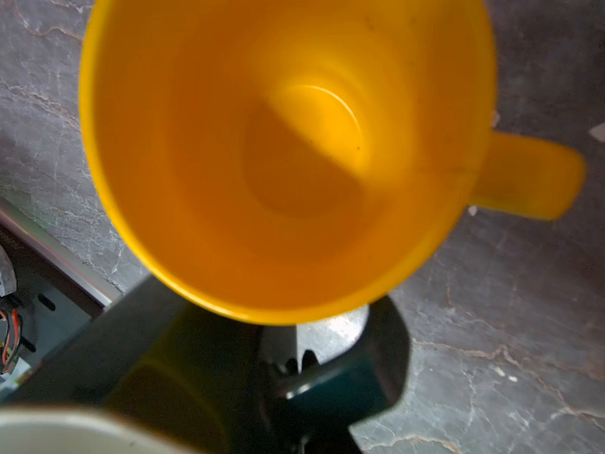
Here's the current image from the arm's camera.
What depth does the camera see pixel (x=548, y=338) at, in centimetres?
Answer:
approx. 15.4 cm
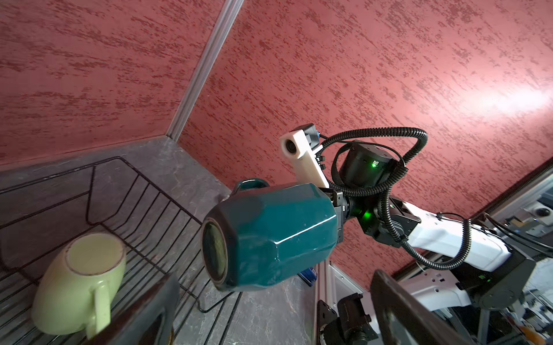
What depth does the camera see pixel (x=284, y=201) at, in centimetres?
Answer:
approx. 16.3 cm
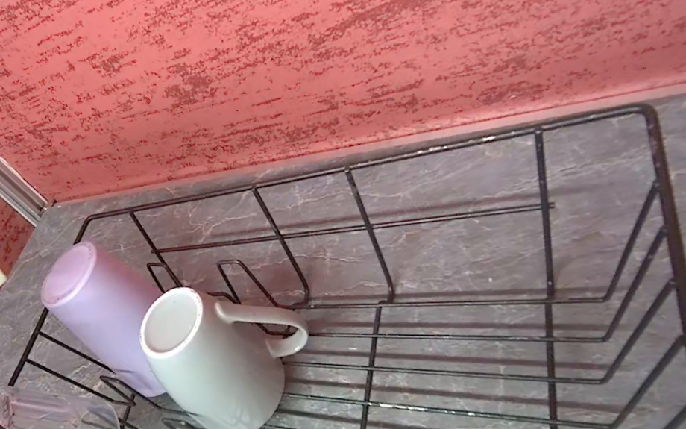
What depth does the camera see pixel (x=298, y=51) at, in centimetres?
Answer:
approx. 51.1 cm
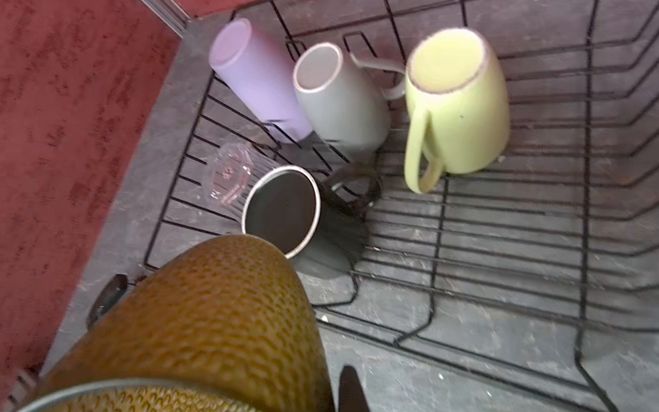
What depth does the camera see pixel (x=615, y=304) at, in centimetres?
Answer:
approx. 26.7 cm
